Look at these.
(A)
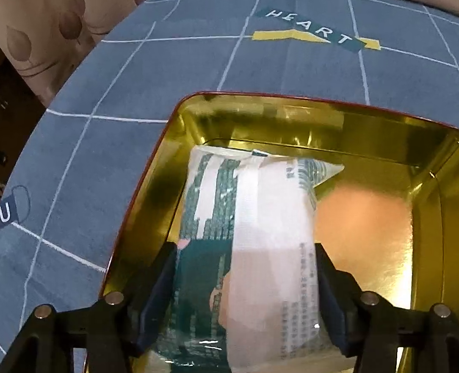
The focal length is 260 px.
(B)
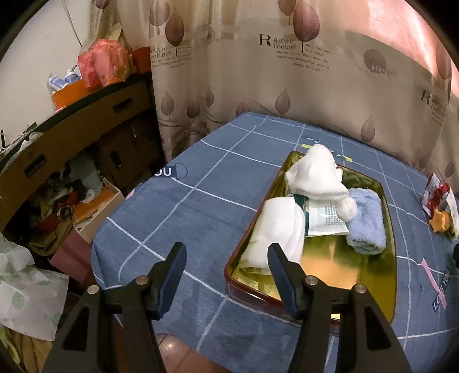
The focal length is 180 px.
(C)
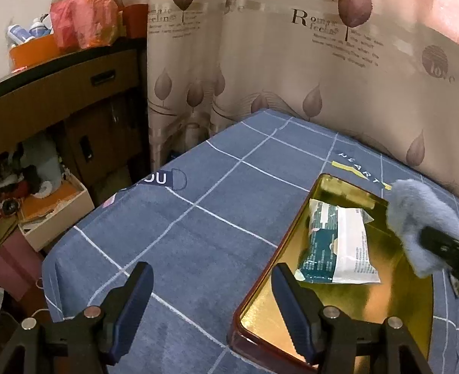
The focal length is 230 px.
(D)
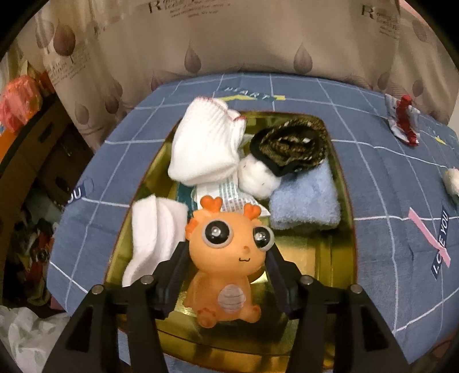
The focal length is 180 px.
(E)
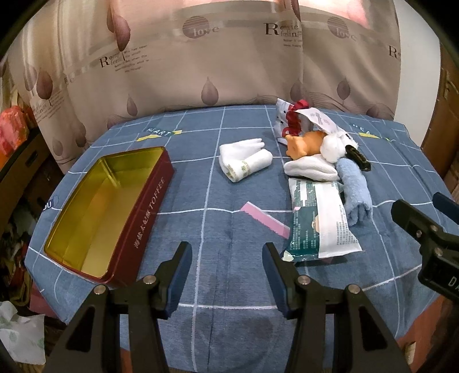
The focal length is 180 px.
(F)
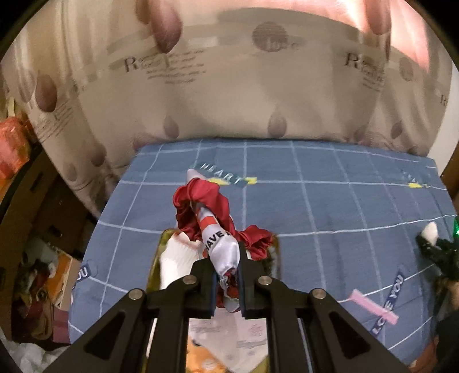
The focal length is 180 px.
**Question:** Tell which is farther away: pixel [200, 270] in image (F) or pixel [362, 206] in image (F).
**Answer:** That's pixel [362, 206] in image (F).

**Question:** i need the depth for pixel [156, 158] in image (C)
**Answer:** Estimated at 743mm.

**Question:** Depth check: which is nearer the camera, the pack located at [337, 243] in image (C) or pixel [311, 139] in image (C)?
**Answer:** Pretty sure it's the pack located at [337, 243] in image (C).

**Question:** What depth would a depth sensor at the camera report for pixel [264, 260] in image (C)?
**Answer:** Close to 238mm.

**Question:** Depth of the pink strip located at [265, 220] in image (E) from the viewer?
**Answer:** Approximately 223mm.

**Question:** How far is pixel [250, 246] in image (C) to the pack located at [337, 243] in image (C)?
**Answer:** About 94mm, straight-line.

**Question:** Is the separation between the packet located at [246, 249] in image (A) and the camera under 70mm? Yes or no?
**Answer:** No

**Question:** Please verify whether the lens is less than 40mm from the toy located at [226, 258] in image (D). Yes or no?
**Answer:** No

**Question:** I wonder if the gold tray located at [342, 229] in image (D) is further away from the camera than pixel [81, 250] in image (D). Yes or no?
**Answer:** No

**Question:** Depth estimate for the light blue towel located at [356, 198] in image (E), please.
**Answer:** 169mm, roughly.

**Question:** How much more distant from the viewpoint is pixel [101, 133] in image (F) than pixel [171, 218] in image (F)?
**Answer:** Roughly 78mm farther from the camera.

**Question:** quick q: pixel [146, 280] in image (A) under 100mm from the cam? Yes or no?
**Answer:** Yes

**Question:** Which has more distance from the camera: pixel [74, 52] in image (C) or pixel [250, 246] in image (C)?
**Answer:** Pixel [74, 52] in image (C) is further.

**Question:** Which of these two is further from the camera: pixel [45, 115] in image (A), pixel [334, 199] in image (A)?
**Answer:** It would be pixel [45, 115] in image (A).

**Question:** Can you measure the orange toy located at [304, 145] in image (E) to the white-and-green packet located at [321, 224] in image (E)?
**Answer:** It's about 155mm.

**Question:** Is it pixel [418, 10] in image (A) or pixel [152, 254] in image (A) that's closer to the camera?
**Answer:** Pixel [152, 254] in image (A) sits closer.

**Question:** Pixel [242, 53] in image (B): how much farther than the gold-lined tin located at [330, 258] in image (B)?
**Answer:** 234mm more distance.

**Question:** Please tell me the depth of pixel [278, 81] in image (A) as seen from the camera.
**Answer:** Its depth is about 205mm.

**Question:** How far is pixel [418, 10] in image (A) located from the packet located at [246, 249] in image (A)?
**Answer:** Best guess: 393mm.

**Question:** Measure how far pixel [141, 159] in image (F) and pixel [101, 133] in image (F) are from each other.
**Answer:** Roughly 166mm in a straight line.

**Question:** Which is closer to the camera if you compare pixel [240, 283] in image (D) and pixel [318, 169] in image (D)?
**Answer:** Pixel [240, 283] in image (D), I think.

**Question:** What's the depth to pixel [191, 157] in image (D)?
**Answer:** Depth: 133mm.

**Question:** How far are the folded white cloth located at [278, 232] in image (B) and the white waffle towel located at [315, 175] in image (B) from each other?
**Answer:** Roughly 88mm in a straight line.

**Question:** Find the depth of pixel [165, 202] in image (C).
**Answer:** Somewhere near 288mm.

